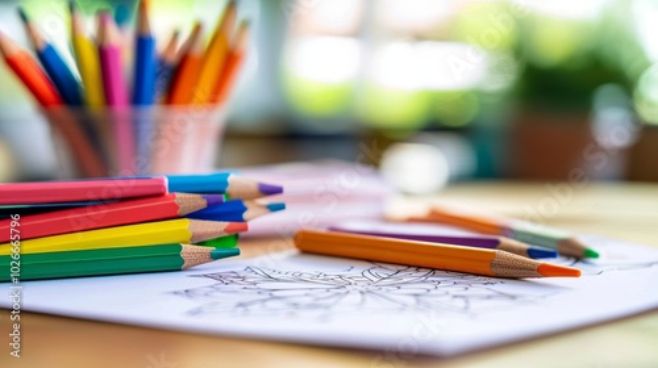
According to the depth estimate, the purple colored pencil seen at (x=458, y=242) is 24.7 inches from the camera.
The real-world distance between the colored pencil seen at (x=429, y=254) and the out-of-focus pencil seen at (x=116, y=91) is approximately 10.0 inches.
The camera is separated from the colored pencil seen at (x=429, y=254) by 23.7 inches.
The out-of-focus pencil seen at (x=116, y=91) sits 29.9 inches from the camera.
